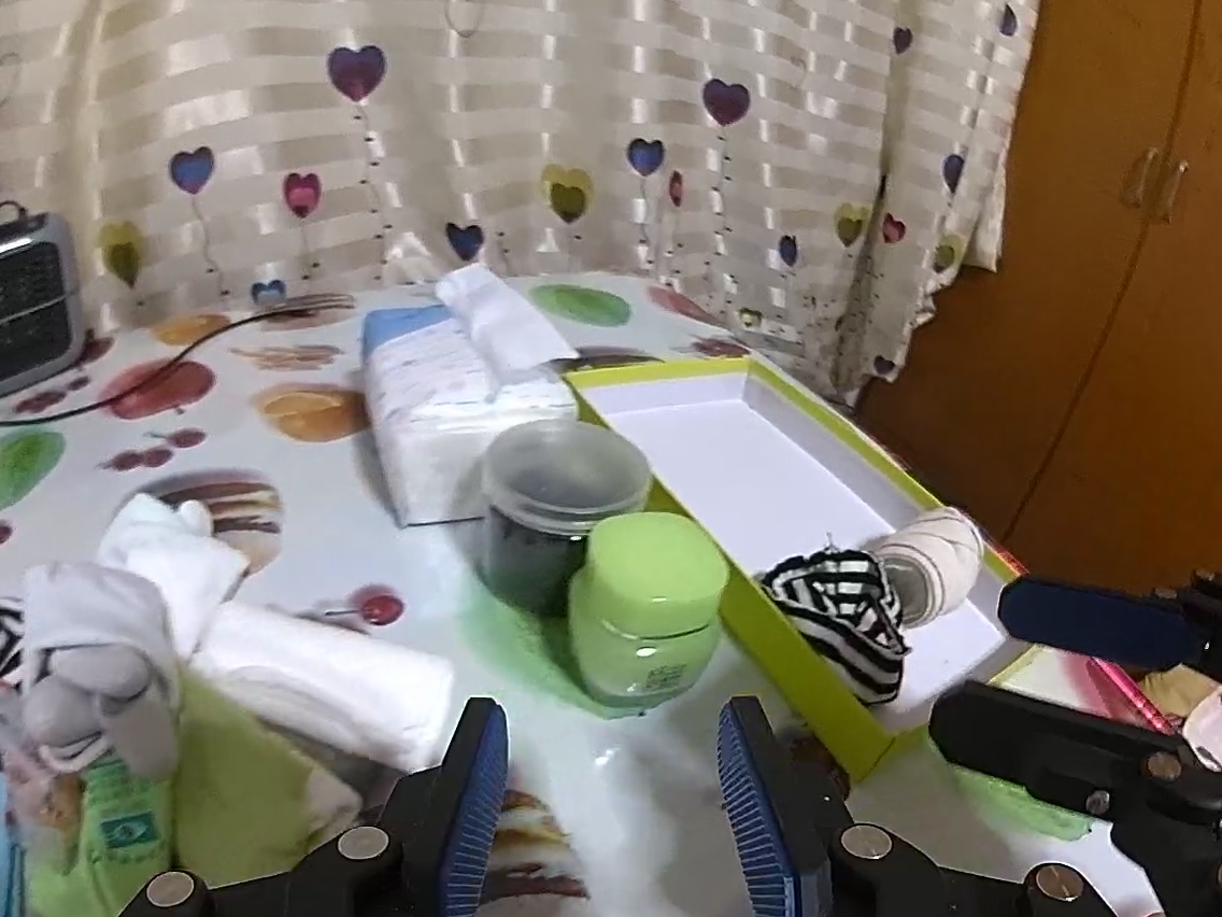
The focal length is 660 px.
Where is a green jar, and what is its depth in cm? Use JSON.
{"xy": [649, 605], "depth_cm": 21.9}
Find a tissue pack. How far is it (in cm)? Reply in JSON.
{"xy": [455, 395], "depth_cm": 28.7}
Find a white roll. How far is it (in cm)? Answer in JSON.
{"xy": [321, 675], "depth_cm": 21.6}
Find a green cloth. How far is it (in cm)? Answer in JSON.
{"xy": [224, 804], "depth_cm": 16.4}
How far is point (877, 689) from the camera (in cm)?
24.1
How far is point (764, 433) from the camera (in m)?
0.44
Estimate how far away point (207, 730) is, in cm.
17.8
